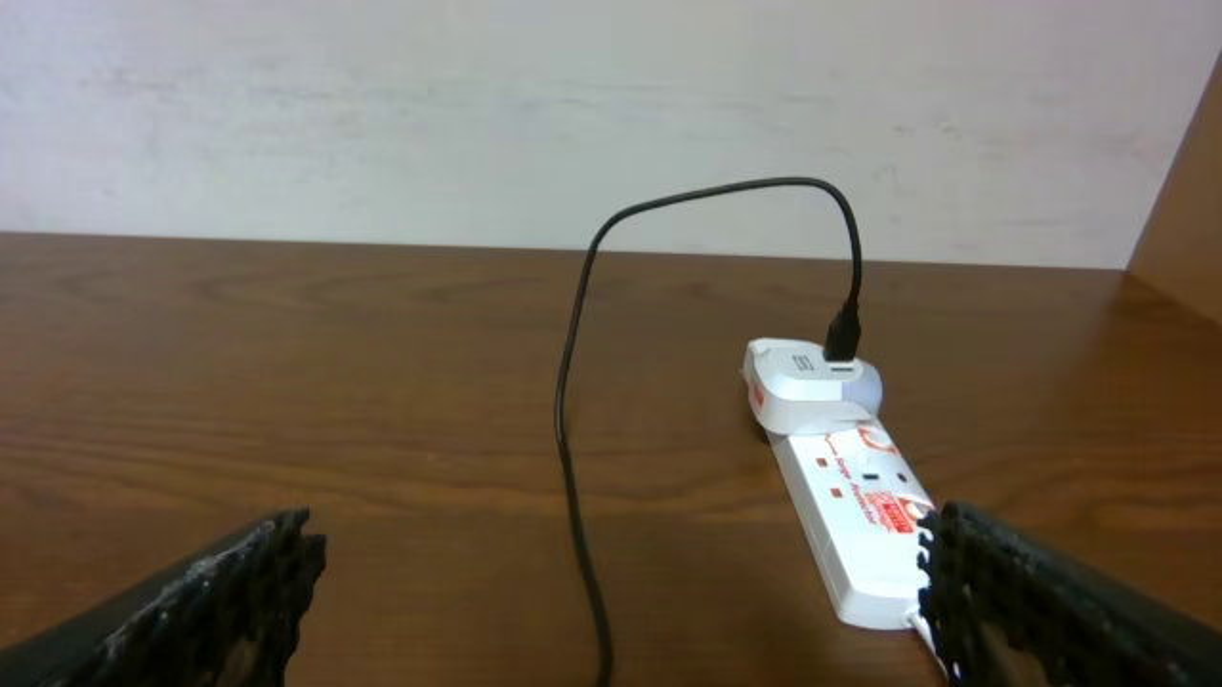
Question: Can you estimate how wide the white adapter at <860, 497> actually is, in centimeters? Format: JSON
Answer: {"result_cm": 6.4}

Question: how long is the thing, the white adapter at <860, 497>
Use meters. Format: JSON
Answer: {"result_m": 0.159}

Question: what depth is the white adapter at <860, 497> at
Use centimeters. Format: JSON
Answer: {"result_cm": 30.7}

